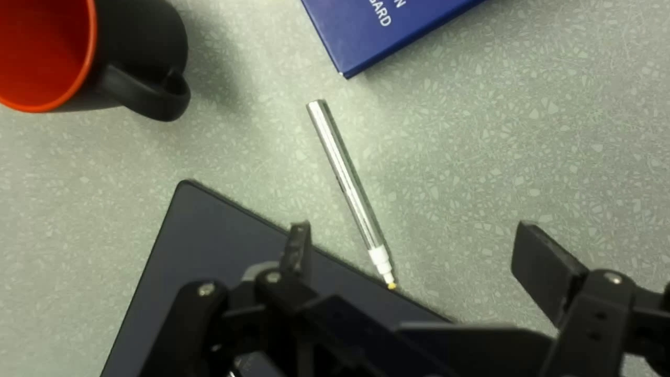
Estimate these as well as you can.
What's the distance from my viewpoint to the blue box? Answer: 19.4 cm.
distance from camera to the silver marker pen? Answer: 24.3 cm.
